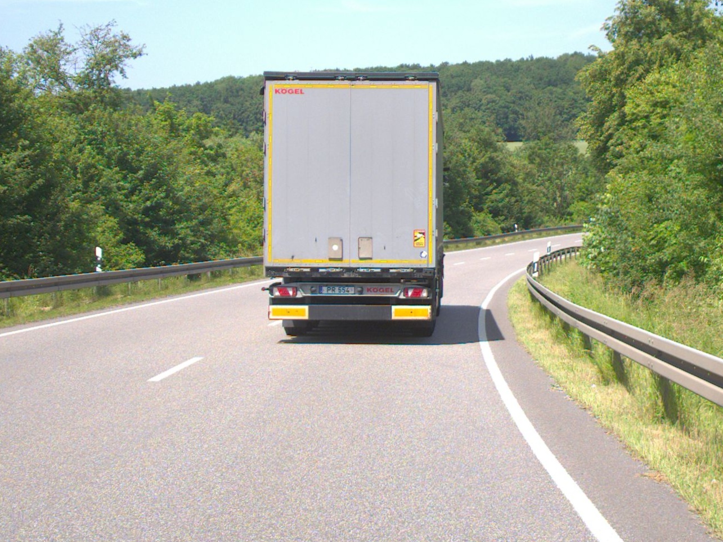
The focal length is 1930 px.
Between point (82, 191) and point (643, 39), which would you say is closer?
point (82, 191)

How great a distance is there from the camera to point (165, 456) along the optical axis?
13.6 m

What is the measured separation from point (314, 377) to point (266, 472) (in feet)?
29.2

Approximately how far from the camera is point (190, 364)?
23552 millimetres

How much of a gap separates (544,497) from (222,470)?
2.41 m

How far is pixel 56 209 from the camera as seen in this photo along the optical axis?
159ft

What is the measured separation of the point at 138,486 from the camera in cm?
1202

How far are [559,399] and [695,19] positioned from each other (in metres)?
54.9

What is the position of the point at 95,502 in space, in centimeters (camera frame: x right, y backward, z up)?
(-155, -1125, -134)

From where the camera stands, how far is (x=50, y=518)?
34.8ft

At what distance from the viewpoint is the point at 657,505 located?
11260 mm

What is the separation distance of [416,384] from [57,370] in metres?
4.39

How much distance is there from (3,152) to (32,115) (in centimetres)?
186

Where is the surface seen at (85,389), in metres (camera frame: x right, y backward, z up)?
(-2.79, -19.44, -1.19)

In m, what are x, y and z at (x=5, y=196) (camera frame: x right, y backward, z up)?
(-8.48, -46.03, 1.77)

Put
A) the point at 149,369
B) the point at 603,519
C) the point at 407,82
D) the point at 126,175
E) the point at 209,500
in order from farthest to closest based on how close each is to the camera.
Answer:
the point at 126,175, the point at 407,82, the point at 149,369, the point at 209,500, the point at 603,519

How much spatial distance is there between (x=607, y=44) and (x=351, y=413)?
2242 inches

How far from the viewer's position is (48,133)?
47699 mm

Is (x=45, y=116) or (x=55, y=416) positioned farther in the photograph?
(x=45, y=116)

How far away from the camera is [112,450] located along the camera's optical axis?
14102 mm

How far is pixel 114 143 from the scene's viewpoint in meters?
59.7

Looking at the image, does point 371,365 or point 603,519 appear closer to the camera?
point 603,519

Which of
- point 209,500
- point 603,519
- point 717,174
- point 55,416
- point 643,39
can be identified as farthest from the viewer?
point 643,39
